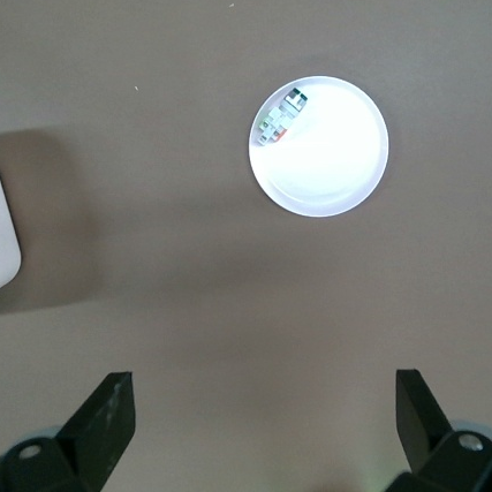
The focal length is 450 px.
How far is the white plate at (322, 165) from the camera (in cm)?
59.0
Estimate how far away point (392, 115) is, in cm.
59.3
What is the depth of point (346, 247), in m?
0.629
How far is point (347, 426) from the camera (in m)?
0.681
